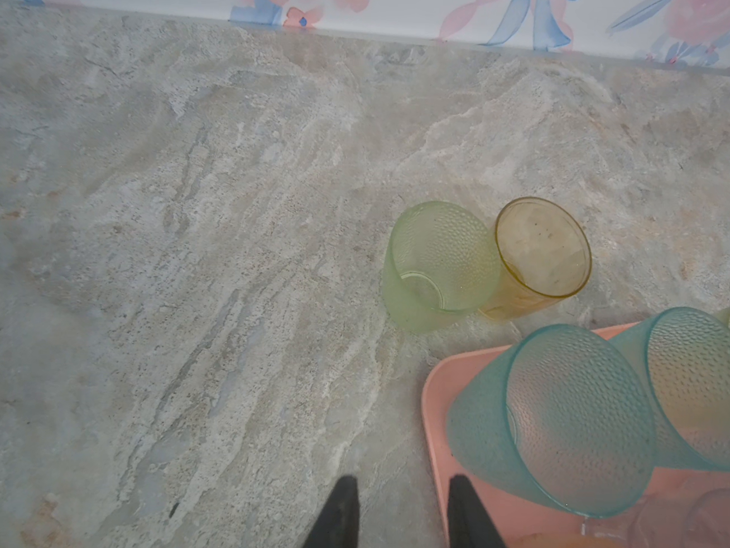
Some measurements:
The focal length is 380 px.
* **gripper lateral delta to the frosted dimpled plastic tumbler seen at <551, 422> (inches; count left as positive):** -2.6
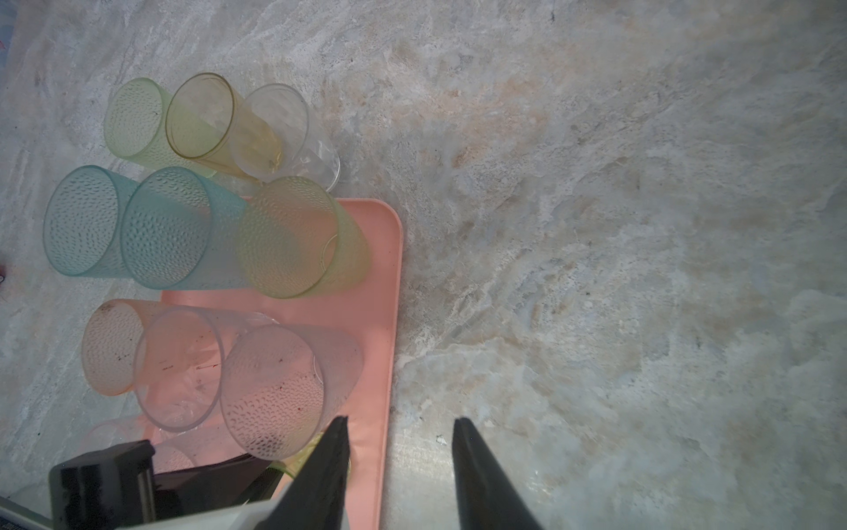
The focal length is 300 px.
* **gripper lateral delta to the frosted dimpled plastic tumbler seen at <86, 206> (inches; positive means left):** 9.3
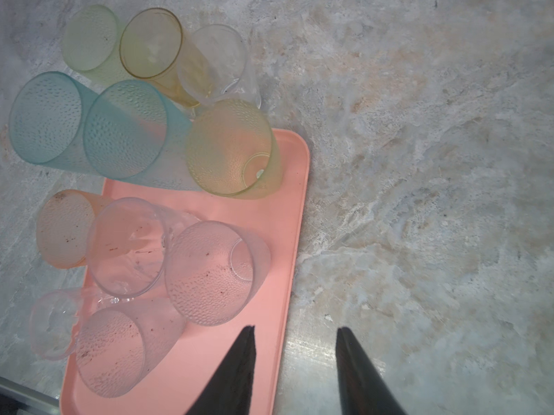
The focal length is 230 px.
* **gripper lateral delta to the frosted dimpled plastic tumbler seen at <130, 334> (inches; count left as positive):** 5.9
